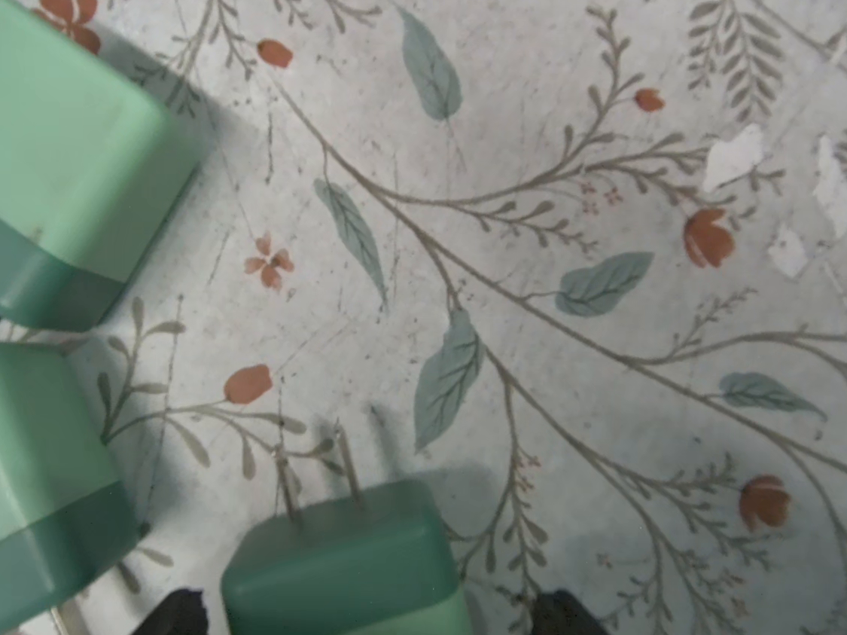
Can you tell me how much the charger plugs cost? No, I can't tell their price.
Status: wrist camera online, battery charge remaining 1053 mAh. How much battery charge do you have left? I have 1053 mAh of battery charge remaining.
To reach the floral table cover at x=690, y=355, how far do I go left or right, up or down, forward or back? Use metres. right: 0.070, up: 0.031 and forward: 0.040
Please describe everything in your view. I see three two-tone green blocks that look like plug-in chargers, two along the left side and one at the bottom with its metal prongs pointing up the picture. They're lying on a pale, worn surface printed with branches, leaves and orange-red flowers. Dark, blurry tips that look like my gripper show at the bottom edge.
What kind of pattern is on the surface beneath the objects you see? Leafy branches and small flowers.
